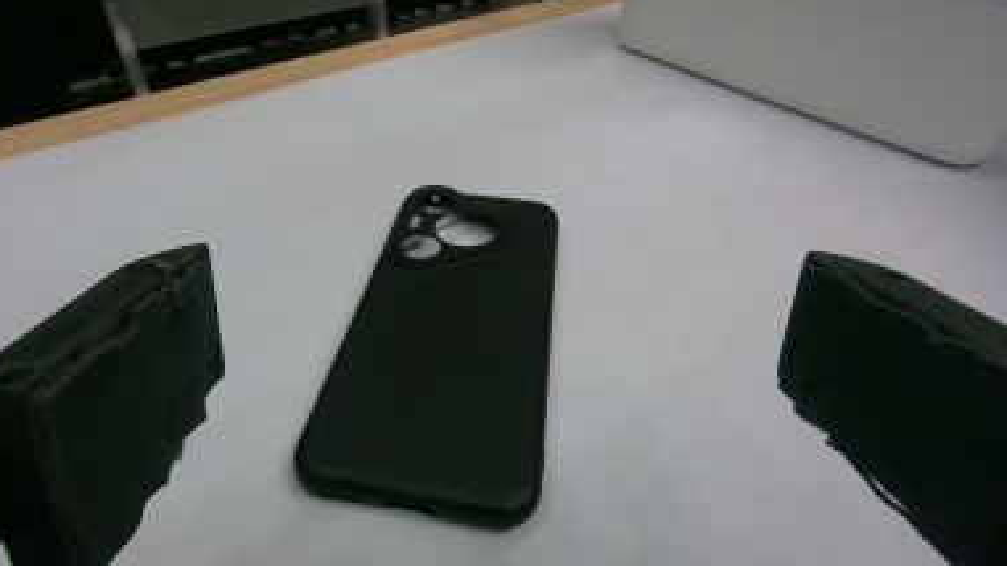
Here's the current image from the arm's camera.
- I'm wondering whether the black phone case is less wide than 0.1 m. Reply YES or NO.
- YES.
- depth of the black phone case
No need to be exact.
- About 0.18 m.
